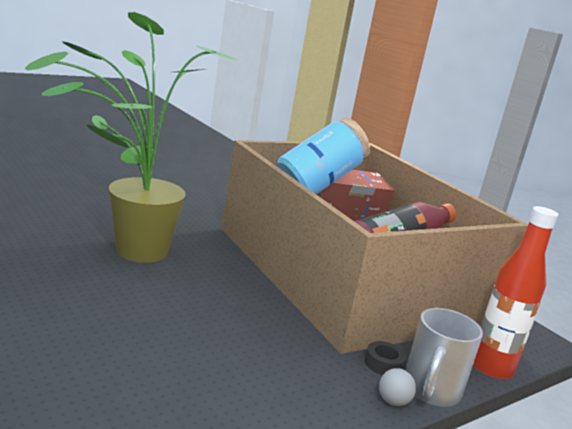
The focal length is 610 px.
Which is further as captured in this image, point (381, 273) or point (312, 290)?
point (312, 290)

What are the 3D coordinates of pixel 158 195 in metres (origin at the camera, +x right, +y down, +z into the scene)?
(-0.195, -0.029, 0.940)

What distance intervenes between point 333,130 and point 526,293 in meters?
0.385

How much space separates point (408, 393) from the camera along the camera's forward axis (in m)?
0.706

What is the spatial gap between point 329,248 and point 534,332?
381mm

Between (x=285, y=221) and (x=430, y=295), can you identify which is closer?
(x=430, y=295)

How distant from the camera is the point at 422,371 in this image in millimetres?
737

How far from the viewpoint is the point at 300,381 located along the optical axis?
2.428 feet

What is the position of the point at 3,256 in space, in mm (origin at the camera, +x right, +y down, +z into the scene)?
(-414, 62, 897)

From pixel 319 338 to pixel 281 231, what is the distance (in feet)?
0.589

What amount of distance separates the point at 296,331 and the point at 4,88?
4.583 ft

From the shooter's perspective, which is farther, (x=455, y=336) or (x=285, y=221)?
(x=285, y=221)

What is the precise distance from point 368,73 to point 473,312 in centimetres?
146.6

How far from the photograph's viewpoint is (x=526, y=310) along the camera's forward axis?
78.2 cm

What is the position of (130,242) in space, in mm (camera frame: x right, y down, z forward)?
(-237, 43, 935)

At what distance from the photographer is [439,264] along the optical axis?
0.834 meters

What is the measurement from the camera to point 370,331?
820 mm

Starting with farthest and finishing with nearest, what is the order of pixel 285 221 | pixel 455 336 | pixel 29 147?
pixel 29 147 → pixel 285 221 → pixel 455 336

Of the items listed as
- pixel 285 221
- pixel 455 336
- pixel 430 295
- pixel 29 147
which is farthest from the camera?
pixel 29 147

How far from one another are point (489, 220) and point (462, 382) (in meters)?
0.309

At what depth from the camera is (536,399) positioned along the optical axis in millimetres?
2045

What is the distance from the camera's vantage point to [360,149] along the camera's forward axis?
0.981 meters

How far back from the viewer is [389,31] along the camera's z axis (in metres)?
2.129
